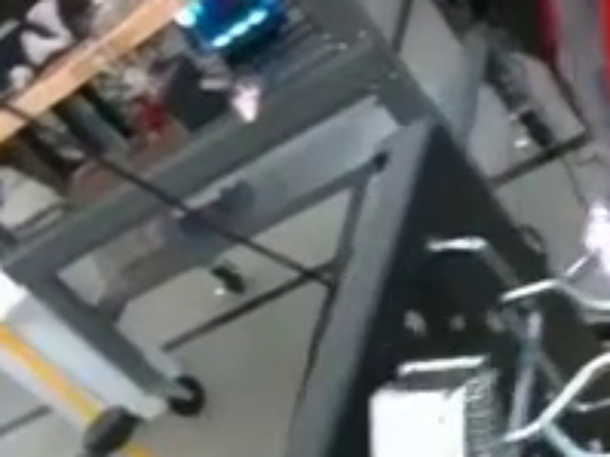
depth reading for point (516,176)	2.6 m
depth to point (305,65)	2.1 m
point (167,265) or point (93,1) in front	Point (93,1)
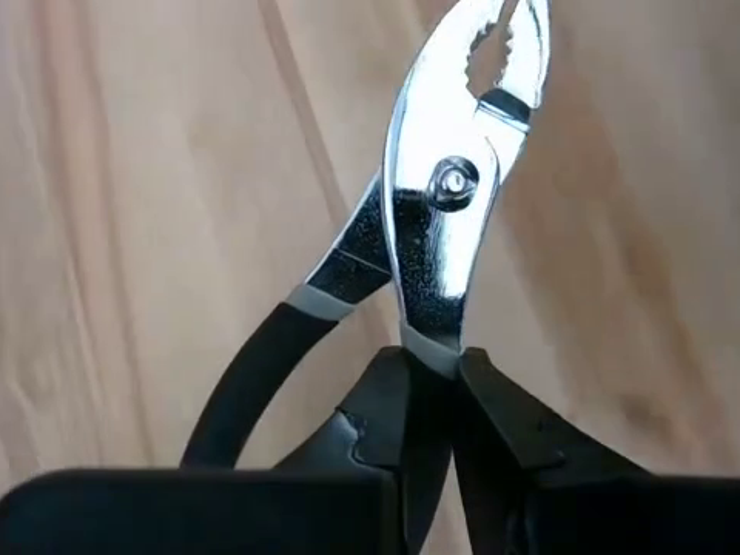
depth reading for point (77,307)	0.2 m
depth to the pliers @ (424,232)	0.1 m
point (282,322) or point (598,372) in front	Point (282,322)
